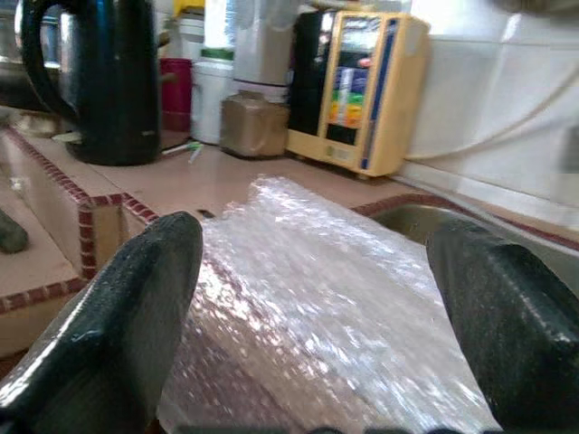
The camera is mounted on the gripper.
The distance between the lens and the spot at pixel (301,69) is 27.4 inches.
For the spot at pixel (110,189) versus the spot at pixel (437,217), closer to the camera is the spot at pixel (110,189).
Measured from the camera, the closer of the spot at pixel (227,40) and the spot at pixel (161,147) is the spot at pixel (161,147).
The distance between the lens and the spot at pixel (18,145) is 25.3 inches.
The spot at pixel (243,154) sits 27.4 inches from the camera.
